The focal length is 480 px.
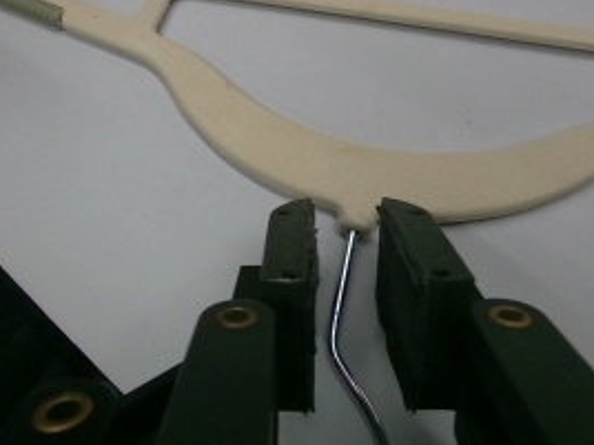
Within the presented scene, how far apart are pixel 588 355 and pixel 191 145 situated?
0.343ft

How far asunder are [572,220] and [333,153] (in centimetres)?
5.9

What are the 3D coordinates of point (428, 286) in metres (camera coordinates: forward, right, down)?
(0.066, 0.018, 0.009)

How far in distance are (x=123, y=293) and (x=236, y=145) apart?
4.5 cm

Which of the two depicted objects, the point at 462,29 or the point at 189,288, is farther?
the point at 462,29

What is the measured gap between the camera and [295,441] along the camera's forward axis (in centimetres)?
9.6

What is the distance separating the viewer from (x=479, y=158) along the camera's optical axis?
11.9 centimetres

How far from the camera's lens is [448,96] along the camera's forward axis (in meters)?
0.129

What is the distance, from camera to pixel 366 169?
0.390 feet

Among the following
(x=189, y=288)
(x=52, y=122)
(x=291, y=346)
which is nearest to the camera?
(x=291, y=346)

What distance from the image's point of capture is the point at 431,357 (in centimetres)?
6.9

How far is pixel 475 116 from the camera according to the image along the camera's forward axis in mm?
126

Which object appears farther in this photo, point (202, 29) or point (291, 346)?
point (202, 29)

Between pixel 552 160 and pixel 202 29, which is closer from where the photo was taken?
pixel 552 160

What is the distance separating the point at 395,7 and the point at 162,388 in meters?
0.125

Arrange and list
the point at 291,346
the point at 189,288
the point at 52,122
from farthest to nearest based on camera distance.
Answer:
the point at 52,122, the point at 189,288, the point at 291,346

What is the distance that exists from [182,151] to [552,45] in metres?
0.108

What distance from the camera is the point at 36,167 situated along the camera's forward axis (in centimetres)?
12.7

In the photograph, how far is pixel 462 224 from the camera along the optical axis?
0.114m

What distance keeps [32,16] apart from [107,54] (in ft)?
0.104

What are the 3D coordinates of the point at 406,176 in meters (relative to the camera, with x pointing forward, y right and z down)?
(0.118, 0.027, -0.012)

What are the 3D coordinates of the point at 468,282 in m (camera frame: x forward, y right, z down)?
(0.066, 0.024, 0.008)

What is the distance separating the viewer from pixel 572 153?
4.64 inches
